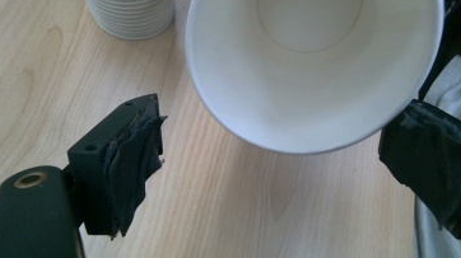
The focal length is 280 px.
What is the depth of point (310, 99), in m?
0.113
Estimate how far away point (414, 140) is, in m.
0.083
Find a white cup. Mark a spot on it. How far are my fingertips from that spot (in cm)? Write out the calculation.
Where the fingertips would meet: at (266, 123), depth ≈ 11.4 cm
White cup: at (315, 24), depth ≈ 12.6 cm
Forward = object depth − fingertip depth = 12.6 − 11.4 = 1.2 cm
Right of the fingertips ≈ 2.3 cm
Down from the fingertips ≈ -4.4 cm
Distance = √(forward² + right² + down²) = √(1.2² + 2.3² + (-4.4)²) = 5.1 cm
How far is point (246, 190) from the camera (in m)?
0.224
